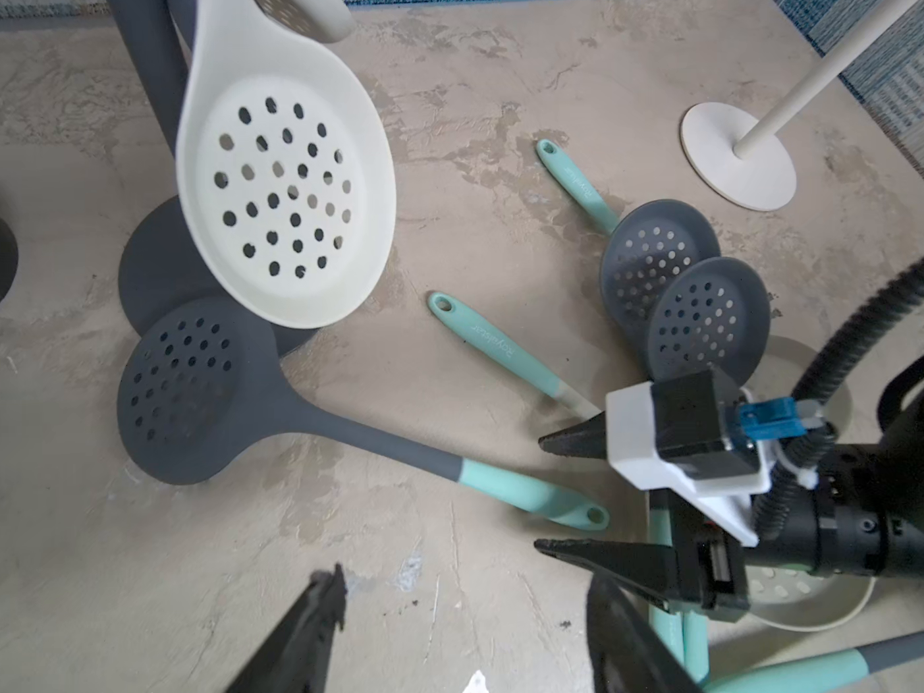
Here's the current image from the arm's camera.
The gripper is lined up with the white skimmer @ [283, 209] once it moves 7.2 cm to the left and 5.2 cm up.
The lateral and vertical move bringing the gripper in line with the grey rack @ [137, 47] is 12.2 cm to the left and 10.5 cm up.
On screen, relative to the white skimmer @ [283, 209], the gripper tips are lower.
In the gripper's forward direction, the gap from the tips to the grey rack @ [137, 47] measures 13.2 cm.
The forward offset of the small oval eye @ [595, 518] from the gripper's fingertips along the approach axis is 14.8 cm.
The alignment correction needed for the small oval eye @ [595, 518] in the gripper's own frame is 8.6 cm to the right and 14.1 cm down.
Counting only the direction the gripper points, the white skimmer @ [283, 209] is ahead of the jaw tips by 11.7 cm.
